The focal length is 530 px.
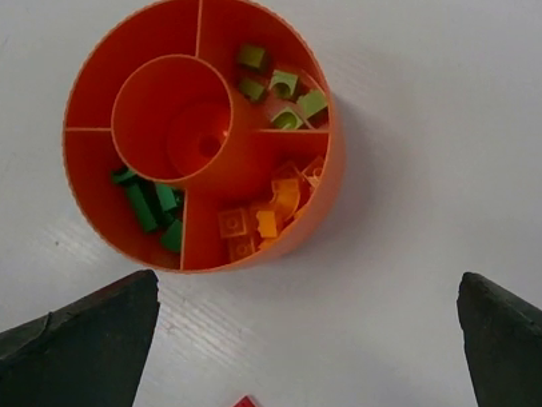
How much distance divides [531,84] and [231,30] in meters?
0.194

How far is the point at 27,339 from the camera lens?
9.7 cm

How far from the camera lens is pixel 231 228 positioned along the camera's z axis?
314 mm

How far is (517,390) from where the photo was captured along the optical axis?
98mm

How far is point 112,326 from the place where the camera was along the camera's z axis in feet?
0.402

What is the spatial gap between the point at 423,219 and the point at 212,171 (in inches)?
6.01

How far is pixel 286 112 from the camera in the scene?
0.323 m

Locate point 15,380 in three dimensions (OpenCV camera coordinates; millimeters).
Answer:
(-40, 28, 86)

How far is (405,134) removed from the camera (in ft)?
1.129

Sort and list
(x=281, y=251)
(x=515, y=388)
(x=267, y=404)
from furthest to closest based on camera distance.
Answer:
(x=267, y=404) → (x=281, y=251) → (x=515, y=388)

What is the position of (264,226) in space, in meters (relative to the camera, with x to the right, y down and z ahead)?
(-0.003, 0.013, 0.307)

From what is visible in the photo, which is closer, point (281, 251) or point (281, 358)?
point (281, 251)

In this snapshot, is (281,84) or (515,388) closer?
(515,388)

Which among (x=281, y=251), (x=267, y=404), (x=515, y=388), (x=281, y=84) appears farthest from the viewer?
(x=267, y=404)

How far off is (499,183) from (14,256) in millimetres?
351

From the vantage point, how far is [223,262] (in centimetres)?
31.3

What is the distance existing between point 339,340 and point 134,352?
22.6 cm

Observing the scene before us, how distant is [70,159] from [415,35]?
0.758 ft

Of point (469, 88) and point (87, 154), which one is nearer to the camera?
point (87, 154)

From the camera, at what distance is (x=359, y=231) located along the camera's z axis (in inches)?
13.58

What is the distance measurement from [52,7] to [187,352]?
0.924ft

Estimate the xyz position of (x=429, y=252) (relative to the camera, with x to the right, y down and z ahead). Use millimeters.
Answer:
(103, 32, 332)

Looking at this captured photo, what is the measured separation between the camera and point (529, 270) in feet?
1.034
